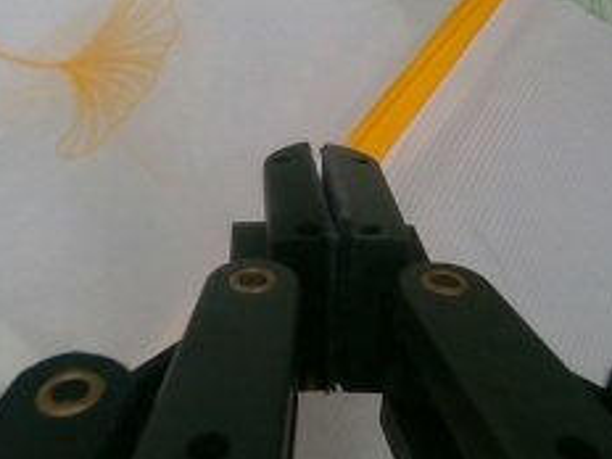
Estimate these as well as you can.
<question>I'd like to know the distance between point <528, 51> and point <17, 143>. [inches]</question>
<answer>Somewhere around 5.8 in.</answer>
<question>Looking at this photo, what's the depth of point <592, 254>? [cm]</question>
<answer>Roughly 15.3 cm from the viewpoint.</answer>
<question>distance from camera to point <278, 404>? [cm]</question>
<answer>It's about 5.7 cm away.</answer>
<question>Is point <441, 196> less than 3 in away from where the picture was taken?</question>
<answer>no</answer>
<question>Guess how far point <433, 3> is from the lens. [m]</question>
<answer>Somewhere near 0.176 m.</answer>
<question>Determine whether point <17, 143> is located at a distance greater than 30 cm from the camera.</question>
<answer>no</answer>
